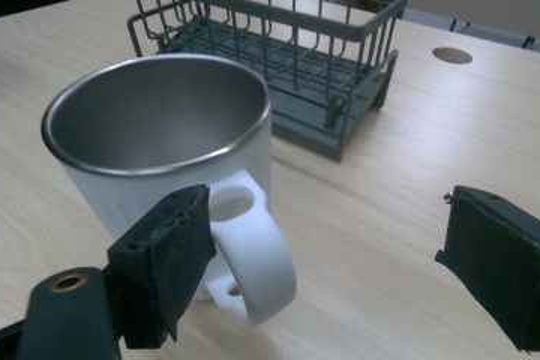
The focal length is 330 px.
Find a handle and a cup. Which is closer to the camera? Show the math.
Handle: pixel (246, 233), depth: about 9.6 cm
Cup: pixel (156, 126), depth: about 17.3 cm
Compare the depths: 9.6 < 17.3
Closer: handle
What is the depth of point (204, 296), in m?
0.17
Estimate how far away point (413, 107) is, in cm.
32.5
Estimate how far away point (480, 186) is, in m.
0.25
